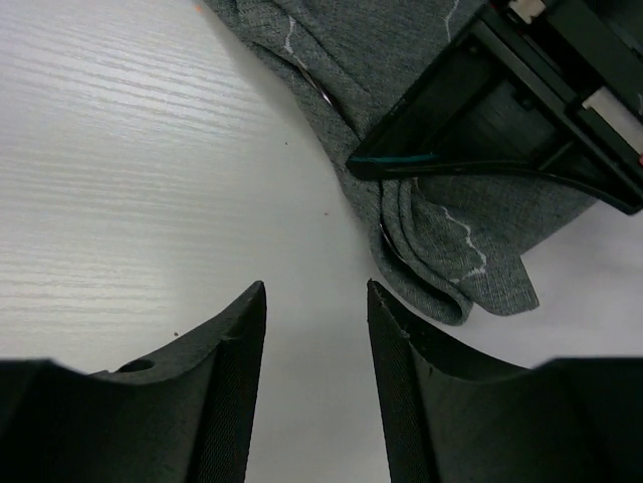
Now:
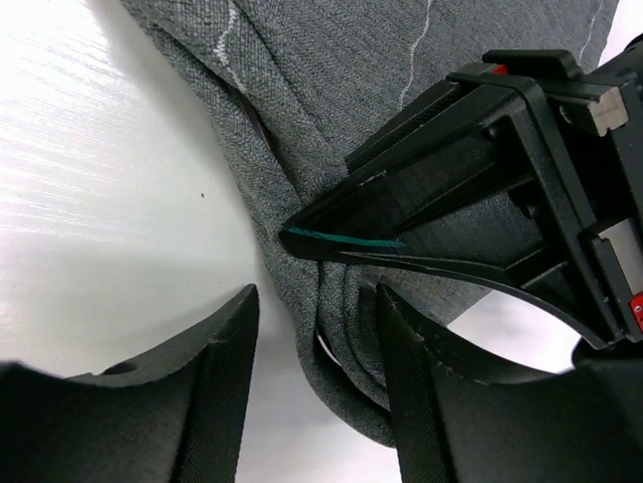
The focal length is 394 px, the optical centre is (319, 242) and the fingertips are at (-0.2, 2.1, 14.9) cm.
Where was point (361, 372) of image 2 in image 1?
[416, 260]
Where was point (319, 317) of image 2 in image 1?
[383, 221]
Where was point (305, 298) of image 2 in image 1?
[371, 208]
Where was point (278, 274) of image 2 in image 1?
[351, 195]
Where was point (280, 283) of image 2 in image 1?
[353, 202]
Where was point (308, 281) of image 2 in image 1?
[371, 197]
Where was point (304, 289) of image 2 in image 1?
[369, 202]
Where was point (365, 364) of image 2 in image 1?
[418, 253]
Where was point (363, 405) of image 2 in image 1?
[426, 292]
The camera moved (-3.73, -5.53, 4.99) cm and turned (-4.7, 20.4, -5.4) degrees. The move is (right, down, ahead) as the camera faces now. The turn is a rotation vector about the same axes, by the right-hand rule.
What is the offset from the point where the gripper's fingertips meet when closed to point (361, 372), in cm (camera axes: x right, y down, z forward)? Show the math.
Match in image 1: (416, 260)
Lens distortion: small
Corrected for the turn = (416, 260) rotated by (4.7, -20.4, 5.4) degrees = (273, 230)
Shift in y = 230 - 372 = -142 px
Pixels from centre = 230 - 242 = -12 px
Depth = (focal length * move down - pixels from centre * move ahead) / shift = (394 * (-5.53) - (-12) * 4.99) / (-142) = (-2178.82 - (-59.88)) / (-142) = -2118.94 / (-142) = 14.9 cm
Right of the camera = (x - centre x) * depth / focal length = (361 - 319) * 14.9 / 394 = 1.6 cm
Down from the camera = (y - centre y) * depth / focal length = (372 - 242) * 14.9 / 394 = 4.9 cm
Offset = (right, down, depth) - fingertips = (1.6, 4.9, 14.9) - (-0.2, 2.1, 14.9) = (1.8, 2.8, 0.0) cm
Between the fingers? no
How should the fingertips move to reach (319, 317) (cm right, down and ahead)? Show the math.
Match in image 1: (383, 221)
Lens distortion: small
Corrected for the turn = (383, 221) rotated by (4.7, -20.4, 5.4) degrees = (245, 187)
Shift in y = 187 - 317 = -130 px
Pixels from centre = 187 - 242 = -55 px
Depth = (focal length * move down - pixels from centre * move ahead) / shift = (394 * (-5.53) - (-55) * 4.99) / (-130) = (-2178.82 - (-274.45)) / (-130) = -1904.37 / (-130) = 14.6 cm
Right of the camera = (x - centre x) * depth / focal length = (319 - 319) * 14.6 / 394 = 0.0 cm
Down from the camera = (y - centre y) * depth / focal length = (317 - 242) * 14.6 / 394 = 2.8 cm
Offset = (right, down, depth) - fingertips = (0.0, 2.8, 14.6) - (-0.2, 2.1, 14.9) = (0.2, 0.7, -0.3) cm
Between the fingers? yes
